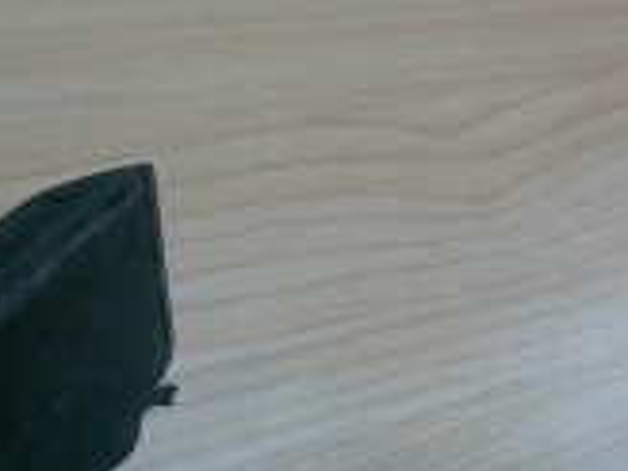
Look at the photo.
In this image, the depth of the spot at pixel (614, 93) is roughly 22.6 centimeters.
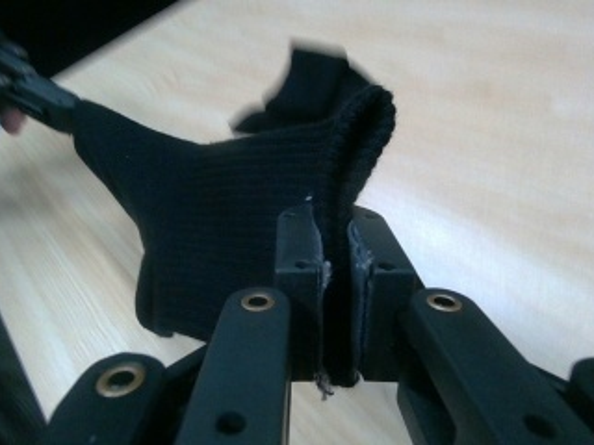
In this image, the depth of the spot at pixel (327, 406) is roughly 18.7 centimeters.
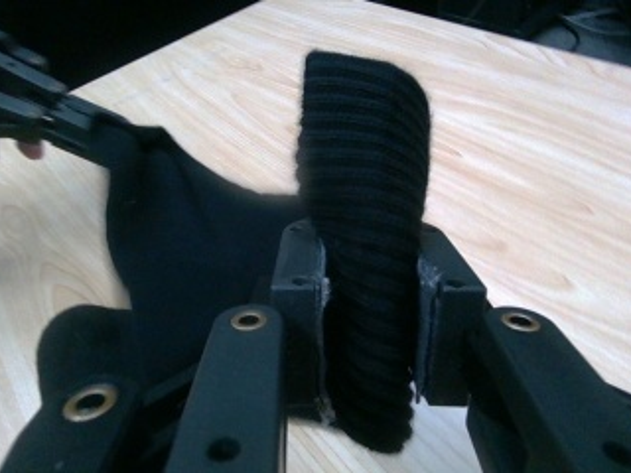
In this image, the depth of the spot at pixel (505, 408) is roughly 6.1 centimeters.
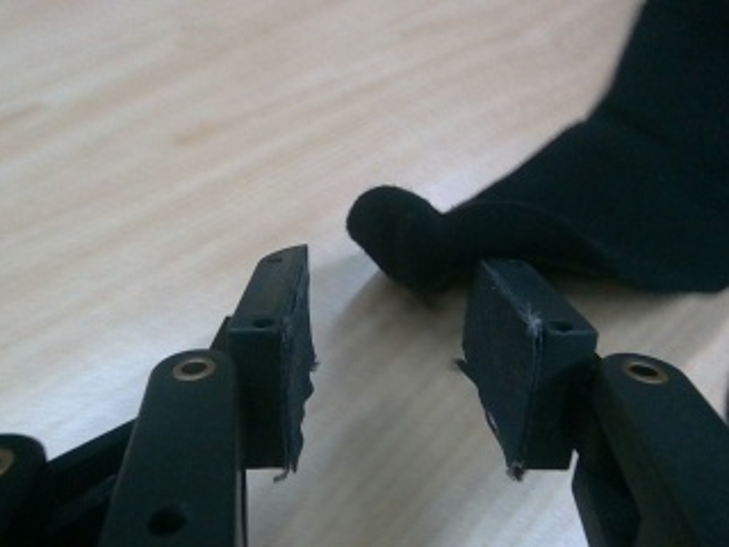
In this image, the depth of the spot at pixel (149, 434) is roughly 5.9 centimeters.
